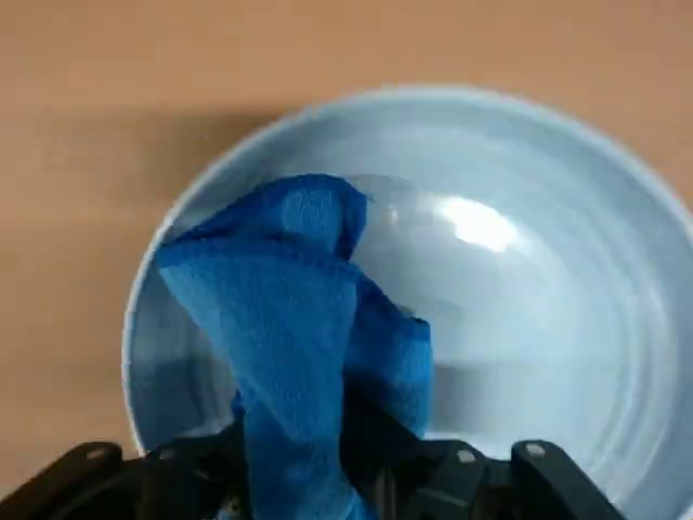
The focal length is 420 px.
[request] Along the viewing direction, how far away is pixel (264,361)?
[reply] 10.7 cm
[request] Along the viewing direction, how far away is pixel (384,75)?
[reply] 13.7 cm
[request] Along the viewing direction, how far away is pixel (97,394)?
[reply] 17.5 cm
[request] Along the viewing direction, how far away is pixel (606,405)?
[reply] 15.0 cm
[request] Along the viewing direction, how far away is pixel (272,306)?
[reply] 10.7 cm
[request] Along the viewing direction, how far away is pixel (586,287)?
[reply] 14.2 cm
